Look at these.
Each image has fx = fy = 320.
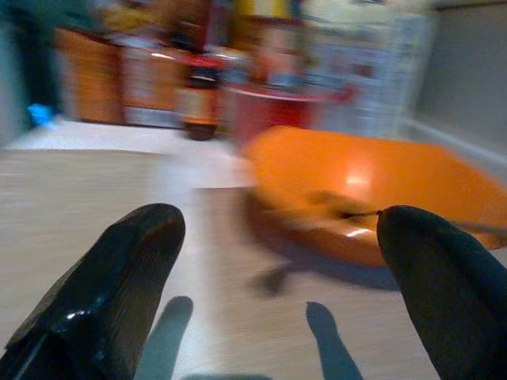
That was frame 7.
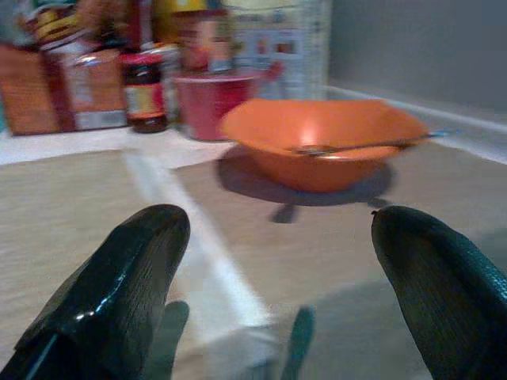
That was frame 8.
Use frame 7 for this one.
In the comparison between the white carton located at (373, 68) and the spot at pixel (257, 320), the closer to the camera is the spot at pixel (257, 320).
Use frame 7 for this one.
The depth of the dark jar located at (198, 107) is 0.452m.
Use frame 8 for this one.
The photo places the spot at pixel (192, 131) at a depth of 0.450m.
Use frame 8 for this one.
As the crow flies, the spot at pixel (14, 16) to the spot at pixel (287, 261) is 0.508m.
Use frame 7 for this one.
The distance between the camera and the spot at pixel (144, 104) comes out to 0.483m.
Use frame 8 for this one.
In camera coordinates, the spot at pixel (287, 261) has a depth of 0.217m.
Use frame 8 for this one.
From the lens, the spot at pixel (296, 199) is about 0.292m away.
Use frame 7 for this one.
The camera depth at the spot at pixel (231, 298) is 0.183m.
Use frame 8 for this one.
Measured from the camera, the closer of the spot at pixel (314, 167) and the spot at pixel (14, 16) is the spot at pixel (314, 167).
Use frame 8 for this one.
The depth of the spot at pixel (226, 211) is 0.276m.
